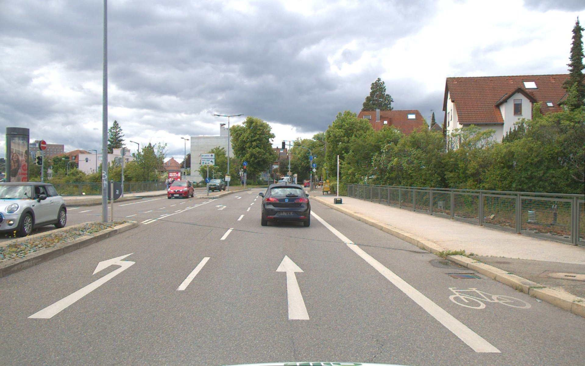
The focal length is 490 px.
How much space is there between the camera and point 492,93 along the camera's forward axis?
159ft

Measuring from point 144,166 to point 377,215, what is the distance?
174 feet

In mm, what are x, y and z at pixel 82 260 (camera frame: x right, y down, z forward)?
(-4095, 1447, 9363)

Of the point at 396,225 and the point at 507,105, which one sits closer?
the point at 396,225

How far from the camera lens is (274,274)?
813 centimetres

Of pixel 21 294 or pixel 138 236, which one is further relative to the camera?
pixel 138 236

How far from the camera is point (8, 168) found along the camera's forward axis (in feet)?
112

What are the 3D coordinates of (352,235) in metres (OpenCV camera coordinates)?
(1.64, 1.54, 14.52)

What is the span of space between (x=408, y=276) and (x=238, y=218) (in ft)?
39.4

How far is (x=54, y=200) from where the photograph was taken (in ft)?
49.9

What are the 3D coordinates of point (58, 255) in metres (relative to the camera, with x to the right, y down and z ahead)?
(-4.62, 1.39, 9.54)

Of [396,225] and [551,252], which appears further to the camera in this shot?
[396,225]

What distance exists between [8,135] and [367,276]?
110 ft

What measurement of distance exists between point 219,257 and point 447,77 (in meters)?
46.5

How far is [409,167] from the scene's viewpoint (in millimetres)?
39787

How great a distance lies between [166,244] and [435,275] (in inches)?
252

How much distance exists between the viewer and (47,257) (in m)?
9.12

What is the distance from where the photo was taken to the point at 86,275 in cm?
789

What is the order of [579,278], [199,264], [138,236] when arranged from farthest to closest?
[138,236], [199,264], [579,278]

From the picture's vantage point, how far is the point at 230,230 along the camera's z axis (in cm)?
1514

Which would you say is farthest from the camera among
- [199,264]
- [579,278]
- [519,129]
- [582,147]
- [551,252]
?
[519,129]

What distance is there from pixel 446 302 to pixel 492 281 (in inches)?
71.3

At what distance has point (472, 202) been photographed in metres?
36.3
